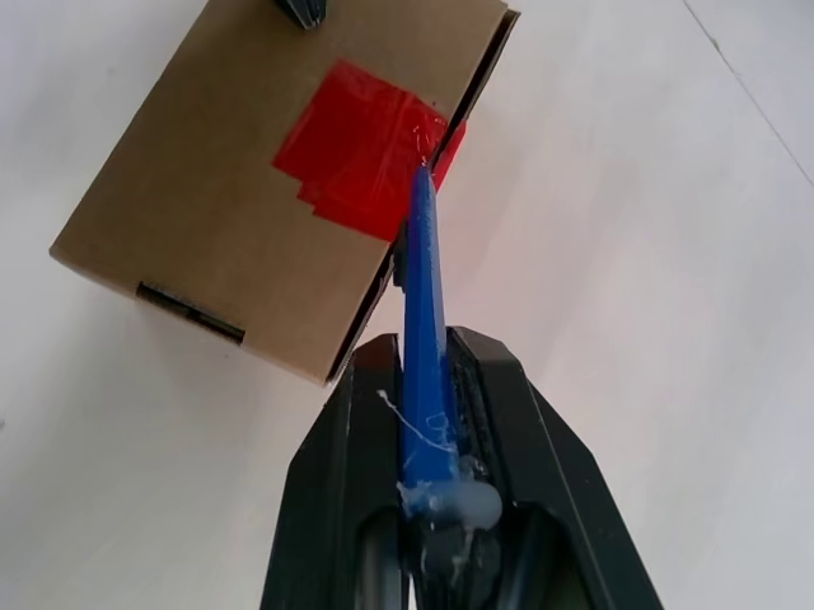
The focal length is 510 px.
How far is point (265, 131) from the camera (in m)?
0.142
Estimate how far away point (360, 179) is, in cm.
14.2
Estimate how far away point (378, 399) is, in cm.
6.9
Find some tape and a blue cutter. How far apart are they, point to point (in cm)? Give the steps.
Tape: at (361, 148), depth ≈ 14.5 cm
Blue cutter: at (424, 286), depth ≈ 9.0 cm
Gap across the image ≈ 4.4 cm
Depth gap = 14.5 − 9.0 = 5.5 cm
Distance = √(gap across the image² + depth gap²) = √(4.4² + 5.5²) = 7.0 cm
